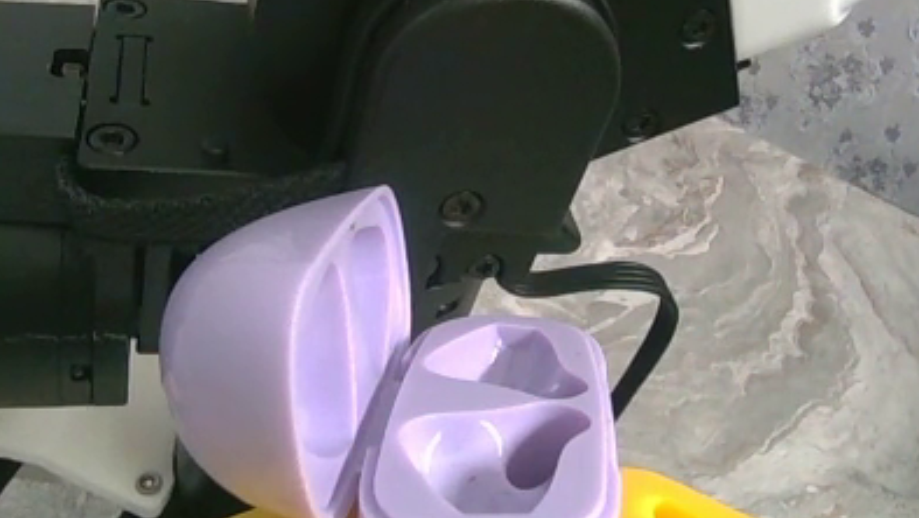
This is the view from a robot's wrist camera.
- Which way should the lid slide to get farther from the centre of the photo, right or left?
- Left.
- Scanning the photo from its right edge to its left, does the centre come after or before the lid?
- Before.
